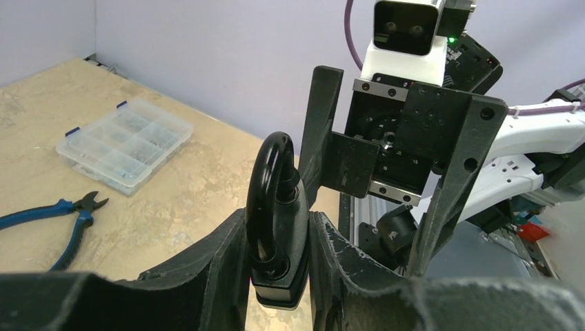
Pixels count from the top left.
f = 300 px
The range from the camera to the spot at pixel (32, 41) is 57.1cm.
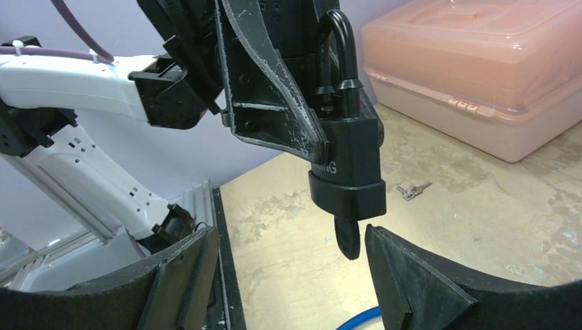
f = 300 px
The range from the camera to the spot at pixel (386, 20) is 66.6cm.
